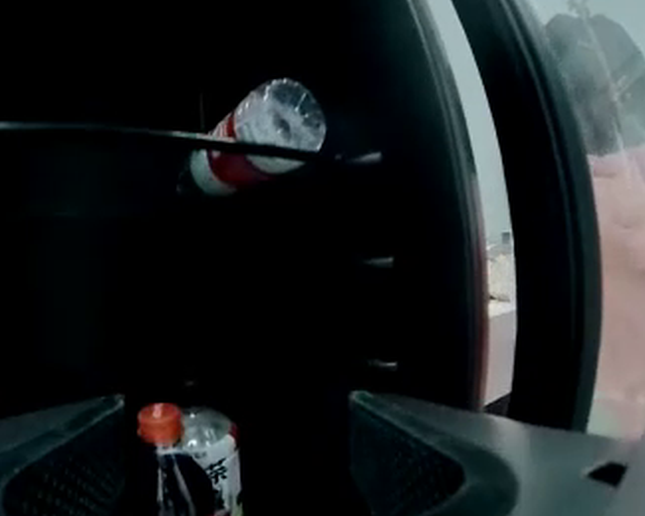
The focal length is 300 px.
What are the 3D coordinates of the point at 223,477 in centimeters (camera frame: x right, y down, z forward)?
(-8.5, 21.7, 24.5)

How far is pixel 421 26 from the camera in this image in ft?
0.537

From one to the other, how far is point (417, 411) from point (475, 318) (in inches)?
4.34

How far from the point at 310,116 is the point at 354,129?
0.034 metres

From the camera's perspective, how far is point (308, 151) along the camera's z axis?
20.2 centimetres

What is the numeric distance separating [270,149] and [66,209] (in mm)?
270

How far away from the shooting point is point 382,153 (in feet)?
0.656

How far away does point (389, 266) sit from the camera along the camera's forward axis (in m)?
0.206

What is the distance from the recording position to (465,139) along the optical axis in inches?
6.67

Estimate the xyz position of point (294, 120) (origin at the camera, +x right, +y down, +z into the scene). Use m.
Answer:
(-0.017, -0.100, 0.204)

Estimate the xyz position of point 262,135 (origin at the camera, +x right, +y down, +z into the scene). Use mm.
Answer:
(-39, -85, 196)

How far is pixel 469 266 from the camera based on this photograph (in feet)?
0.557

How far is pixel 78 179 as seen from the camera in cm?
26.7

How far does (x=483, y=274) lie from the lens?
172 millimetres

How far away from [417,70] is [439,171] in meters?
0.066

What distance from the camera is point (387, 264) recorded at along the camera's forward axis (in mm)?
206

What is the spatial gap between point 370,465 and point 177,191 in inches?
13.68

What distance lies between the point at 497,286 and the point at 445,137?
1.078 metres
